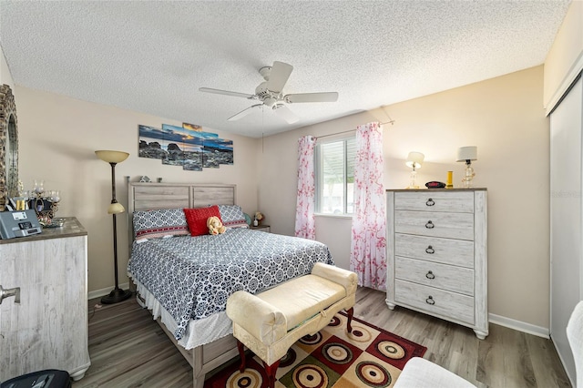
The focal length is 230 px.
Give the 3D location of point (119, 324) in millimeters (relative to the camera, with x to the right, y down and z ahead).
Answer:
(-1734, 1320, 2332)

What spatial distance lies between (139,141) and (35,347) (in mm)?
2593

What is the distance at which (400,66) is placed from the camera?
2131mm

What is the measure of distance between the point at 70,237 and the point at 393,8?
2.62 m

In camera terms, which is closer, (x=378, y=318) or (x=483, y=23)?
(x=483, y=23)

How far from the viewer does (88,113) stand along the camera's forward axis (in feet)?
9.58

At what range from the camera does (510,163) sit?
2285 millimetres

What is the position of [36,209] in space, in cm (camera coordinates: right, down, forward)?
(-210, 12, 190)

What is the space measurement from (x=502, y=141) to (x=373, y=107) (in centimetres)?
147

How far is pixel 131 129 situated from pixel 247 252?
2.58 metres

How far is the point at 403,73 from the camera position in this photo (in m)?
2.24

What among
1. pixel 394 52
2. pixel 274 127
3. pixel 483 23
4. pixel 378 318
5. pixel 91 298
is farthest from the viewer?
pixel 274 127

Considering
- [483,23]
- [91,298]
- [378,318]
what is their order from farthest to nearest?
[91,298]
[378,318]
[483,23]

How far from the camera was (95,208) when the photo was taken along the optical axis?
9.78 feet

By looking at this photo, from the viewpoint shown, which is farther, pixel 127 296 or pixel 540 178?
pixel 127 296

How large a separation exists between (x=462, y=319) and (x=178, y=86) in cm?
366

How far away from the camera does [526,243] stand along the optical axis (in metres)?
2.21

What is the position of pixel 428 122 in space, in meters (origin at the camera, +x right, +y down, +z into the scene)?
(1.65, -0.86, 2.77)

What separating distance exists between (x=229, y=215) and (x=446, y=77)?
10.8ft

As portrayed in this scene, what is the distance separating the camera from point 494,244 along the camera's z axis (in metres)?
2.36

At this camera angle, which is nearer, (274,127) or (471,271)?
(471,271)

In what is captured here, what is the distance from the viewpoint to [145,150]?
11.0 ft

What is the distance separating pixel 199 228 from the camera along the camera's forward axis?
10.3 feet
